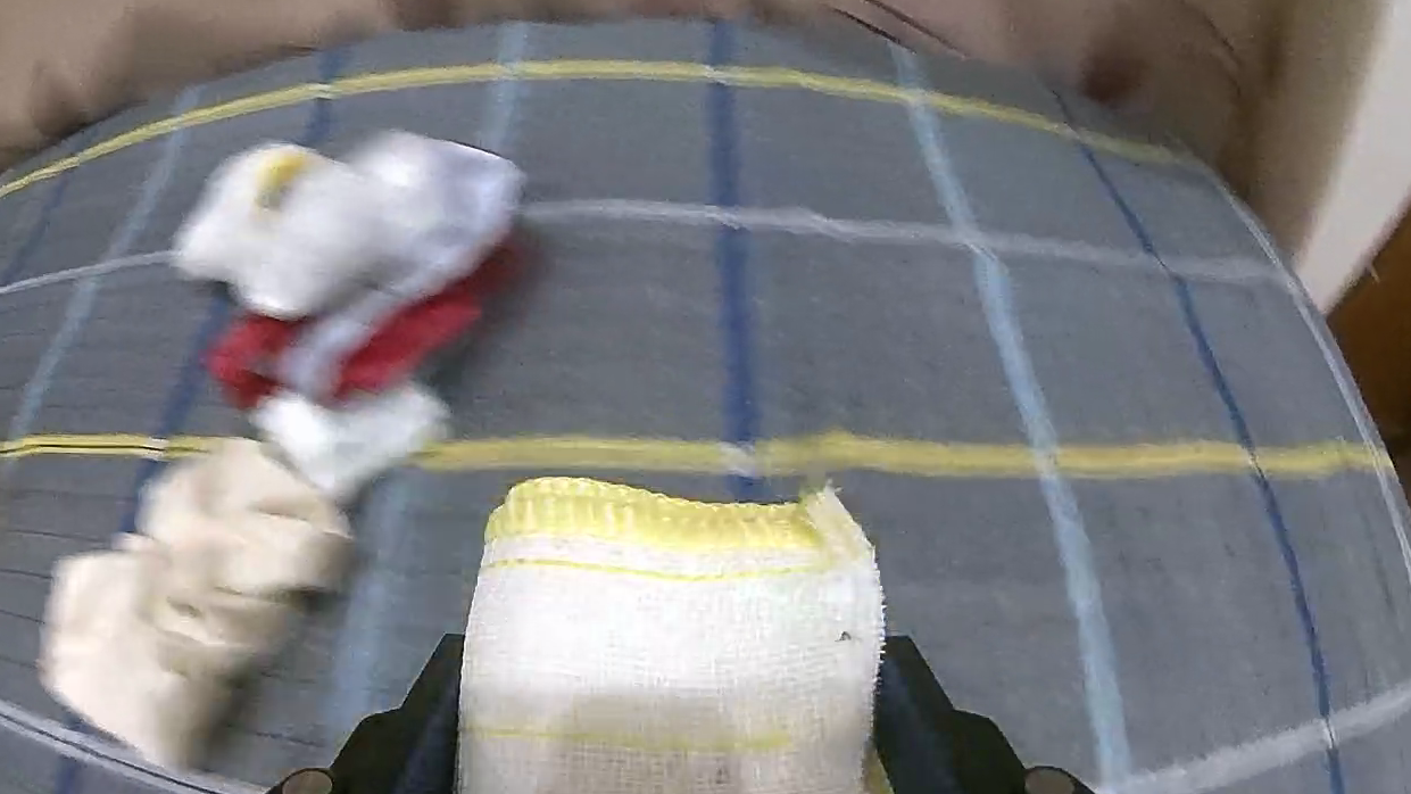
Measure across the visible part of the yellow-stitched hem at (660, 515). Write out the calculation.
Real span ~ 4.8 cm
Opposite edges: (499, 507), (815, 523)
Apparent span = sqrt((815 - 499)**2 + (523 - 507)**2) = 316 px
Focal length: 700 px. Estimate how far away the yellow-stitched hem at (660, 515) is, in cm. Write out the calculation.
Depth = focal length * real span / apparent span = 700 * 4.8 / 316 = 10.6 cm
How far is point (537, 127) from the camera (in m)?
0.29
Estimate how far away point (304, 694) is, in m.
0.16
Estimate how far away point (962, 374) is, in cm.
22.4
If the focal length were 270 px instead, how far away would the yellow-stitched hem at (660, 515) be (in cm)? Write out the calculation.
Depth = focal length * real span / apparent span = 270 * 4.8 / 316 = 4.1 cm
